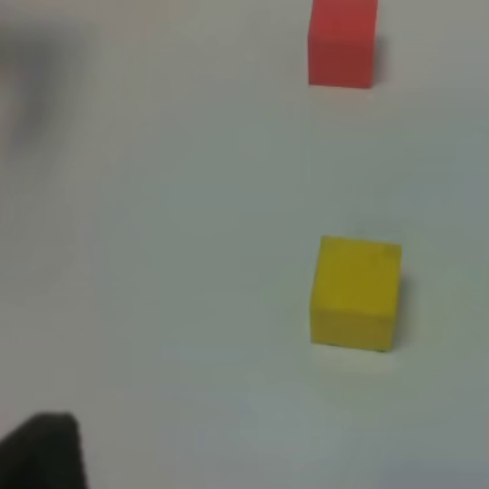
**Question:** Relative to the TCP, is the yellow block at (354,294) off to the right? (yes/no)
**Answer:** Yes

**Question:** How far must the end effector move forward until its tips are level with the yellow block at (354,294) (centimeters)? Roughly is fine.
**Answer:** About 23 centimeters

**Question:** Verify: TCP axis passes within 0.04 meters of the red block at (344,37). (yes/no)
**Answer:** Yes

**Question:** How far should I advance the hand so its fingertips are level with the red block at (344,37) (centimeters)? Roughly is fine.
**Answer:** About 38 centimeters

